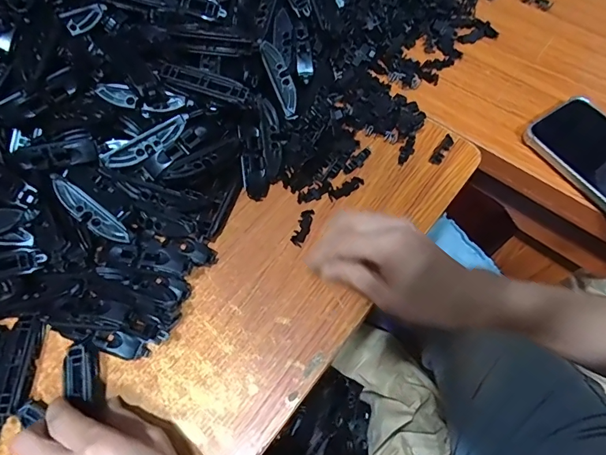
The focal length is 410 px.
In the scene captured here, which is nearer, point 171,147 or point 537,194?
point 171,147

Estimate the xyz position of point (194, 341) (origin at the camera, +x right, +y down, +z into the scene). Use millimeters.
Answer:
(-88, 92, 333)

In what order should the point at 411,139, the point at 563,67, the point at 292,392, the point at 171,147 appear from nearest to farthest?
the point at 292,392 < the point at 171,147 < the point at 411,139 < the point at 563,67

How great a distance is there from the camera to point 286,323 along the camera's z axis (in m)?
0.337

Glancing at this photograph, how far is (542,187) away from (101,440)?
0.416 metres

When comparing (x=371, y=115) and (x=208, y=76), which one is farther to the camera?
(x=371, y=115)

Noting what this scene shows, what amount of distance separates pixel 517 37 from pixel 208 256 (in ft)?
1.406

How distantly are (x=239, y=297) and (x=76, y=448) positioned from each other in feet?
0.495

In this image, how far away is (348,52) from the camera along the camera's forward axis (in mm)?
435

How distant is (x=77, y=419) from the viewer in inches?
10.07

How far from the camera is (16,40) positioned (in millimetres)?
334

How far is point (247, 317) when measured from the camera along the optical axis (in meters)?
0.340

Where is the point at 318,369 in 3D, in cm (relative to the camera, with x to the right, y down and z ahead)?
(1.2, 11.0, 32.1)

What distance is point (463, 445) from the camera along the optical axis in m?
0.437

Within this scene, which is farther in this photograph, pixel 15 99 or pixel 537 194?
pixel 537 194

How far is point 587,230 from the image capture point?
0.401 m

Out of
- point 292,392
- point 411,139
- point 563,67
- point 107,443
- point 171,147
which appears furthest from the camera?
point 563,67

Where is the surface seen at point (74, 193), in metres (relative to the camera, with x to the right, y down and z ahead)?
(-0.183, -0.027, 0.329)

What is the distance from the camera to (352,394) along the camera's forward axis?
670 mm

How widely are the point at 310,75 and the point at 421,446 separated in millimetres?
444

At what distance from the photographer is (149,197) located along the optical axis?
1.158ft

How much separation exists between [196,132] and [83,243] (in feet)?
0.430

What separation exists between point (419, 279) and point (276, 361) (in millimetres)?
132
